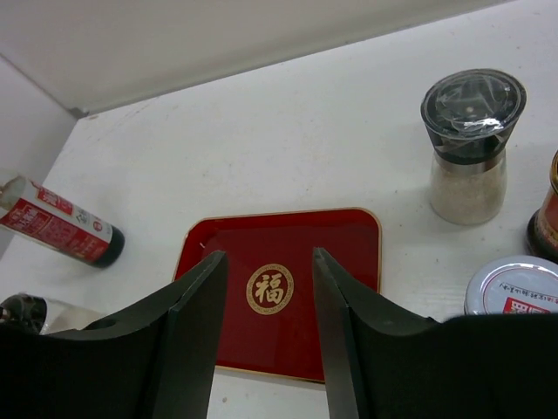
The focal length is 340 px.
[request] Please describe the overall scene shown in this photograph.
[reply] A black two-fingered gripper is positioned above a white surface, over a red tray bearing a gold Chinese character in a circular emblem. Several containers stand around the tray, including a bottle with a red label on the left, and a clear-bodied grinder and a round-lidded container on the right.
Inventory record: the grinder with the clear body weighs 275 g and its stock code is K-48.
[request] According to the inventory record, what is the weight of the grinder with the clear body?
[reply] The record states that the grinder weighs 275 g.
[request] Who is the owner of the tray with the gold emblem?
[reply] The photo cannot show that.
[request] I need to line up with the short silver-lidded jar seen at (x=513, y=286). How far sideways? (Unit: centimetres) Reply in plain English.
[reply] Looks like 14.1 centimetres to the right.
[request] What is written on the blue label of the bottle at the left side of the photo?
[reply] That bottle's label is red, not blue.
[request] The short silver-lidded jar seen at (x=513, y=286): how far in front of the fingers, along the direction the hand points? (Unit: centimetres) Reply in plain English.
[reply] Looks like 1.2 centimetres.
